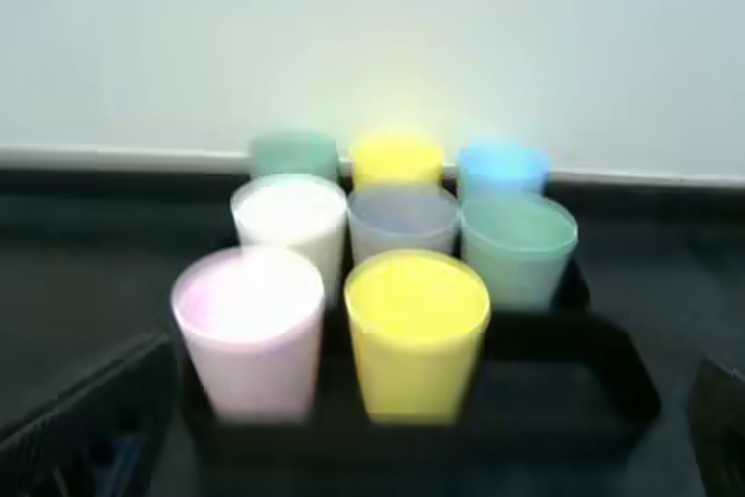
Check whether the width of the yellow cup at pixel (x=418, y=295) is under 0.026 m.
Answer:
No.
